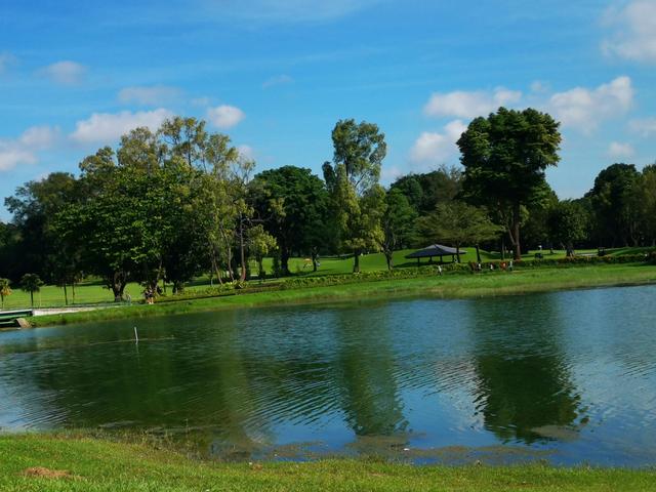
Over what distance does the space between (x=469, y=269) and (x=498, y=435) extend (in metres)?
54.9

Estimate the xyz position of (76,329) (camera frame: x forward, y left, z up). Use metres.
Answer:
(50.41, 19.68, -6.53)

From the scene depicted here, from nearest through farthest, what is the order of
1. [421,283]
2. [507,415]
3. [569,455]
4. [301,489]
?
[301,489] → [569,455] → [507,415] → [421,283]

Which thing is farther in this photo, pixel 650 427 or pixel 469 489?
pixel 650 427

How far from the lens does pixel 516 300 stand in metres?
46.1

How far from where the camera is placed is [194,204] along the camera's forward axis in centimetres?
6994

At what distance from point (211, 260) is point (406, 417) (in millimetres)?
61095

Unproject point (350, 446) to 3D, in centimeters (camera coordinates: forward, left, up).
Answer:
(1536, -53, -478)

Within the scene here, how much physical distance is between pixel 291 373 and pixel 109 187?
5536cm

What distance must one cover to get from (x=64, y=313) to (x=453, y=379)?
48232mm

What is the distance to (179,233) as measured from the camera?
234 ft

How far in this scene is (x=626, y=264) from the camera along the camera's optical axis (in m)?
63.6

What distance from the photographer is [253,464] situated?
537 inches

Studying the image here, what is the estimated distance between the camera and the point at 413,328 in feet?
115

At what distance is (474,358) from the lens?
25.2 meters

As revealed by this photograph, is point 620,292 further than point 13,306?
No

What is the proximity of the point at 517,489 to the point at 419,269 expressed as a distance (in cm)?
5979

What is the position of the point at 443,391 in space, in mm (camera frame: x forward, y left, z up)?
(20062, -3589, -4515)

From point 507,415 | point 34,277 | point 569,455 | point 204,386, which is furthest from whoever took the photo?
point 34,277

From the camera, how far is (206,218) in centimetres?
7100

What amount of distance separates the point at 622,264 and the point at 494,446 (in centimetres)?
5571

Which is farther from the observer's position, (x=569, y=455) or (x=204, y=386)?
(x=204, y=386)

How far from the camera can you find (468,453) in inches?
551
